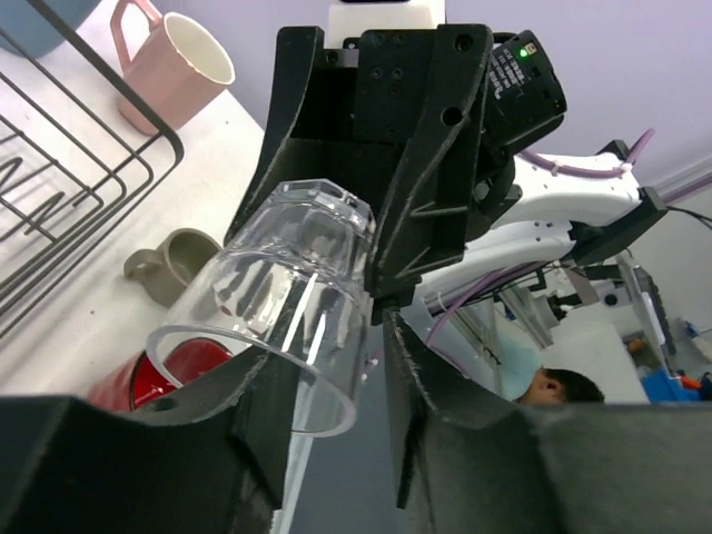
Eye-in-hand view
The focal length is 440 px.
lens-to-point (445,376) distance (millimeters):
93
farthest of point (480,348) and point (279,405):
point (480,348)
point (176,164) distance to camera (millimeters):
341
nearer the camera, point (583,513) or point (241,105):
point (583,513)
